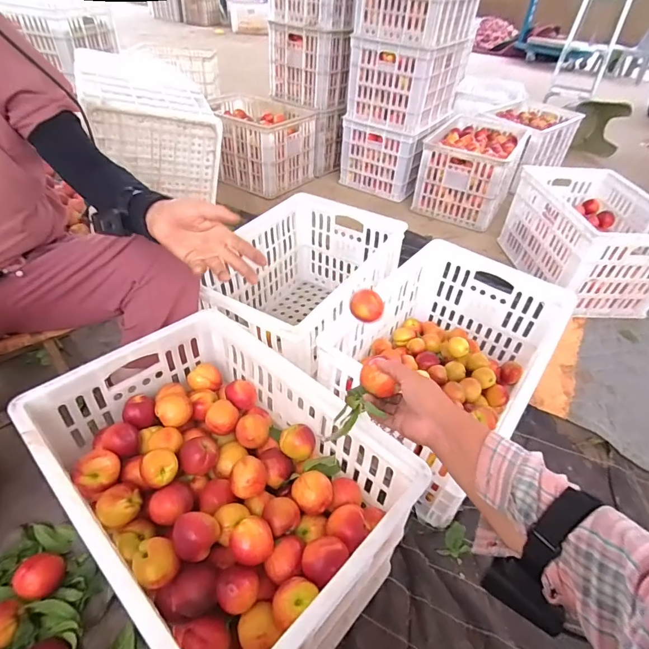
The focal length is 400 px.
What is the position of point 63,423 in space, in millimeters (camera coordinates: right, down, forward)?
(-414, 157, 636)

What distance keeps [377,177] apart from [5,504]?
5.271 feet

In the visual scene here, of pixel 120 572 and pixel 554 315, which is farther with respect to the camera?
pixel 554 315

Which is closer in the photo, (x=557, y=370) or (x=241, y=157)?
(x=557, y=370)

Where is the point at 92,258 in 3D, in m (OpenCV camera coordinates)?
(-0.411, -0.117, 0.710)

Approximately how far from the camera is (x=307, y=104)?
1713 millimetres

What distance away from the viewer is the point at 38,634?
23.57 inches

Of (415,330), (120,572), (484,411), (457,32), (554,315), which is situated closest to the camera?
(120,572)

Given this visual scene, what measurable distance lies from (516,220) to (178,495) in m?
1.405

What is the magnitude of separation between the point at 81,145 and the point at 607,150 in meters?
2.590

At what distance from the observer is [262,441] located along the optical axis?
2.236ft

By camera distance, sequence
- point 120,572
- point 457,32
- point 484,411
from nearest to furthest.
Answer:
point 120,572 → point 484,411 → point 457,32

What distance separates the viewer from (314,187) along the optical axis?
1.798 metres

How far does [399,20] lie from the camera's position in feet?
4.503

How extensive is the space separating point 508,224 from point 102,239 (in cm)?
137.1

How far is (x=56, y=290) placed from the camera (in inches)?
28.52

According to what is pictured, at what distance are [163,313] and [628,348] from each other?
1249 mm

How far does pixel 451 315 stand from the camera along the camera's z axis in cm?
107.2

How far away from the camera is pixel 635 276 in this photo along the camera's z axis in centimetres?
117.7

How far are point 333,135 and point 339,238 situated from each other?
90.8 cm

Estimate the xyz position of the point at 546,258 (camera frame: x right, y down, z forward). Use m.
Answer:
(0.714, -0.213, 1.290)

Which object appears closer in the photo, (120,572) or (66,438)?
(120,572)

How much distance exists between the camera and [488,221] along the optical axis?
1601mm
